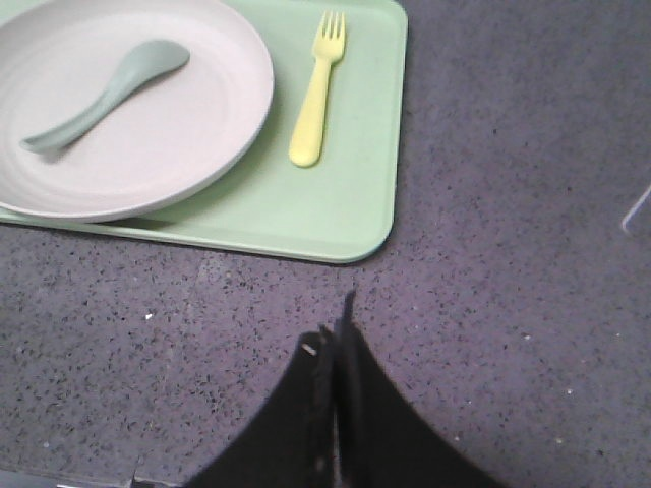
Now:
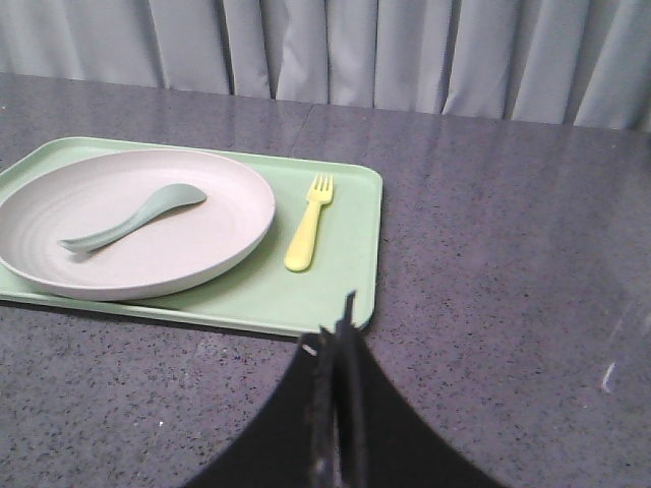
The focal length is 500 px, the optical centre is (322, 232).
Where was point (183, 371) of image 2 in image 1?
[186, 302]
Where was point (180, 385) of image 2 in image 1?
[184, 320]
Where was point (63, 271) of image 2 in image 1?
[36, 177]
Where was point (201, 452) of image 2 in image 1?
[212, 398]
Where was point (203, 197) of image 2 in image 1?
[186, 56]
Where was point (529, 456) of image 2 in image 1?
[551, 395]
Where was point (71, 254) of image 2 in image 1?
[40, 156]
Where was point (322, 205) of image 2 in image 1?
[332, 64]
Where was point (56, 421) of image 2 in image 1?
[59, 366]
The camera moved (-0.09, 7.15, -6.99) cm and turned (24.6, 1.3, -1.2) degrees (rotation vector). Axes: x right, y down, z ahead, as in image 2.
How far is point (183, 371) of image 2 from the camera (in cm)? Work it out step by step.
Match in image 1: (186, 302)
Lens distortion: small
Corrected for the turn = (186, 302) rotated by (-24.6, -1.3, 1.2) degrees = (144, 549)
Parallax in y = 549 − 371 = 178 px
Pixels from centre = 549 − 232 = 317 px
Depth = (focal length × move down − pixels from centre × move ahead) / parallax = (500 × 7.15 − 317 × (-6.99)) / 178 = (3575 − (-2215.83)) / 178 = 5790.83 / 178 = 32.5 cm
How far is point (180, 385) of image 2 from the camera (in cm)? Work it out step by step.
Match in image 1: (184, 320)
Lens distortion: small
Corrected for the turn = (184, 320) rotated by (-24.6, -1.3, 1.2) degrees = (138, 574)
Parallax in y = 574 − 385 = 189 px
Pixels from centre = 574 − 232 = 342 px
Depth = (focal length × move down − pixels from centre × move ahead) / parallax = (500 × 7.15 − 342 × (-6.99)) / 189 = (3575 − (-2390.58)) / 189 = 5965.58 / 189 = 31.6 cm
